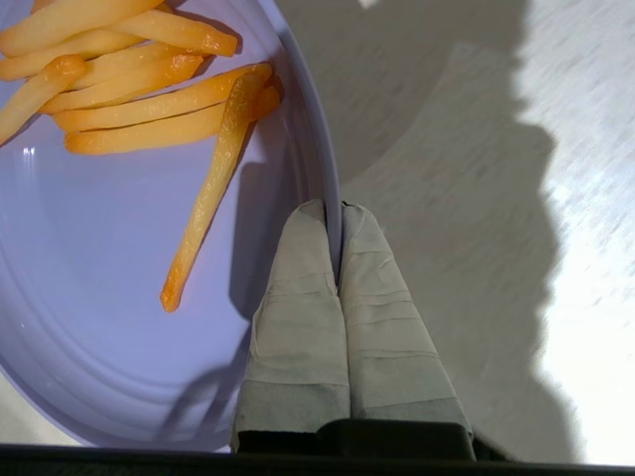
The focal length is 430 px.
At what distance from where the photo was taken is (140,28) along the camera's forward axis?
152 mm

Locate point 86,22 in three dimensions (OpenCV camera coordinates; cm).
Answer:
(-8.8, -8.2, 15.5)

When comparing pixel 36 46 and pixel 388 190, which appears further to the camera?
pixel 388 190

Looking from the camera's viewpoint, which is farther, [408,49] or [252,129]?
[408,49]

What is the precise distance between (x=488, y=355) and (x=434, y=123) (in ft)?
0.427

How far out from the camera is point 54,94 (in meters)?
0.172

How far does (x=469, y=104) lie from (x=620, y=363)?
0.492ft

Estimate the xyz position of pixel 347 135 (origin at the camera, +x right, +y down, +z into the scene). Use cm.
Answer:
(1.6, -5.8, 24.1)

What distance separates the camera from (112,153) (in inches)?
6.94

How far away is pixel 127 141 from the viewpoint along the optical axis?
170 millimetres

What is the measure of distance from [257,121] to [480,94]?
4.80 inches

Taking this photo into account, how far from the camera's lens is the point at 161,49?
15.7cm

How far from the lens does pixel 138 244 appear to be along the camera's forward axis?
0.189m

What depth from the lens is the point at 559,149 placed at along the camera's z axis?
0.692 feet

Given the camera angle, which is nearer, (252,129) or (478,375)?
(252,129)

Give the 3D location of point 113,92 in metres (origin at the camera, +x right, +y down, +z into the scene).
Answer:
(-0.082, -0.058, 0.165)

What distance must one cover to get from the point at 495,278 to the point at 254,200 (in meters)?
0.143

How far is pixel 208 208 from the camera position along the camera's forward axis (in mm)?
168

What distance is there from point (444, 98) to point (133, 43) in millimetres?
149

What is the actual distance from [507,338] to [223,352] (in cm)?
15.3

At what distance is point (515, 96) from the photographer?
0.212 metres
